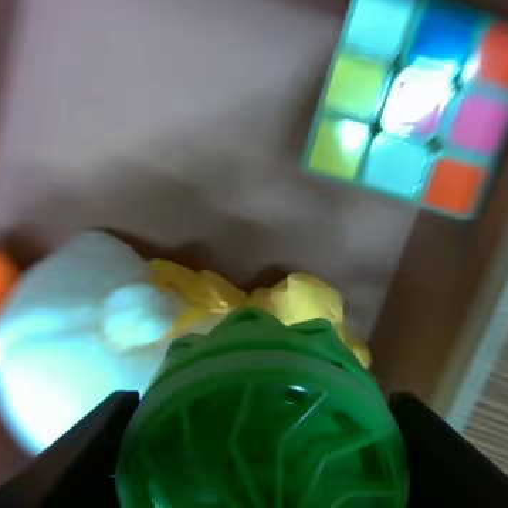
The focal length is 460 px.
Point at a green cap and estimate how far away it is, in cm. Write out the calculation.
Position in the image: (264, 429)
Edges: (138, 407), (388, 407)
Size in pixels = 388 - 138 = 250 px
Actual size ~ 4.2 cm
Distance = focal length * actual size / size in pixels = 460 * 4.2 / 250 = 7.7 cm
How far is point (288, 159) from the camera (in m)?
0.191
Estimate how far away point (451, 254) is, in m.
0.156
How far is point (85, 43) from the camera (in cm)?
18.6
